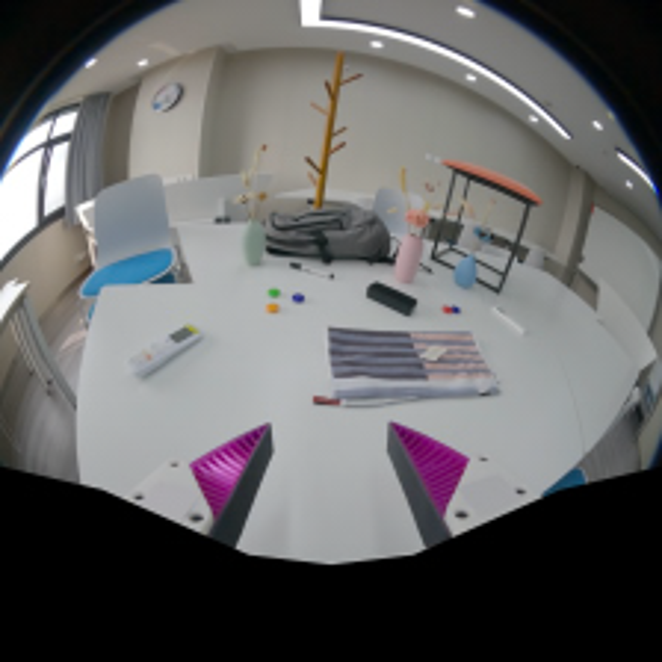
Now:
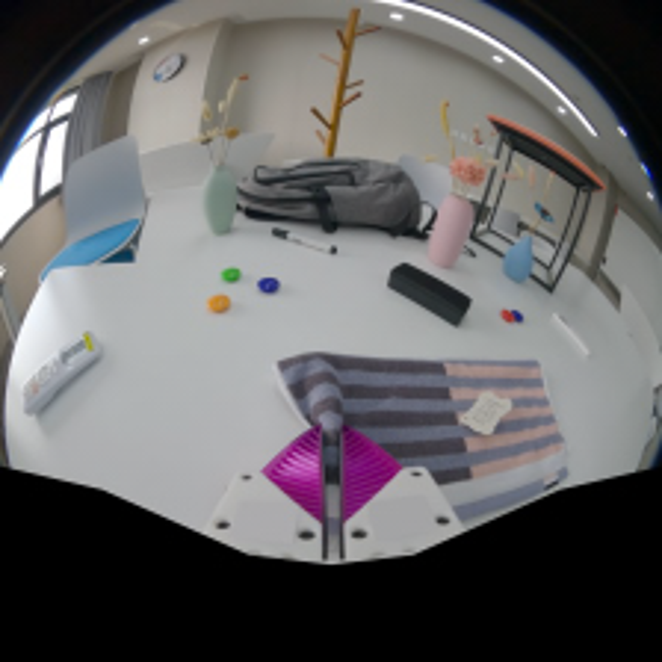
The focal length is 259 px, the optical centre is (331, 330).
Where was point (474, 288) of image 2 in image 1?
[425, 294]
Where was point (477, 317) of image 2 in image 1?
[423, 310]
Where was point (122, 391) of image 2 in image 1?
[227, 351]
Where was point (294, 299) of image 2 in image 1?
[316, 305]
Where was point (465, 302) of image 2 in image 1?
[413, 302]
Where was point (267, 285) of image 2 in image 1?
[297, 297]
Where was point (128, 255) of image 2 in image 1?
[170, 278]
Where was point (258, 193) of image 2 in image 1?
[277, 237]
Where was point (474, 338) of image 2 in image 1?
[420, 322]
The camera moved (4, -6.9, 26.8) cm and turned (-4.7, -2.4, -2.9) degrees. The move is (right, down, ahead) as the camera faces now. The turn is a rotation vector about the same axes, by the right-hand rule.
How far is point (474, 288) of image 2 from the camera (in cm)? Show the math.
Same point in image 1: (425, 294)
Lens distortion: too large to triangulate
Estimated depth ≈ 46.5 cm
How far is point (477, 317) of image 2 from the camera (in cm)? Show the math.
Same point in image 1: (423, 310)
Lens distortion: too large to triangulate
Estimated depth ≈ 38.1 cm
